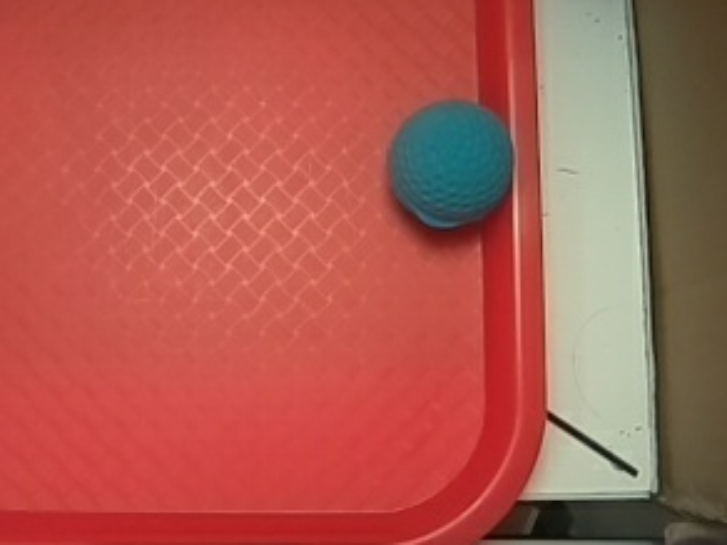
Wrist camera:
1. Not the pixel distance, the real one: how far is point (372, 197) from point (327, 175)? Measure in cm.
2.0
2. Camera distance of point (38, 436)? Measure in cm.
29.8
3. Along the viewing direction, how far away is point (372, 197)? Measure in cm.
32.4
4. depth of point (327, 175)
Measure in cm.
32.4
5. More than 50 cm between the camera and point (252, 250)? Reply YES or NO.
NO
